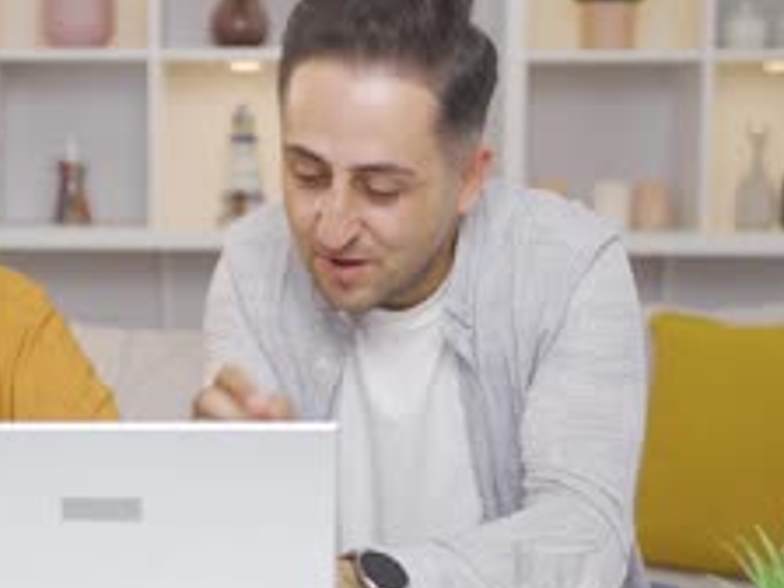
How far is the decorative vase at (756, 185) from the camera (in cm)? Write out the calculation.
Opposite edges: (756, 129), (756, 231)
True size ≈ 21.8 cm
Size in the image = 231 − 129 = 102 px
Focal length ≈ 1690 px
Depth = focal length × true size / size in the image = 1690 × 21.8 / 102 = 361.2 cm
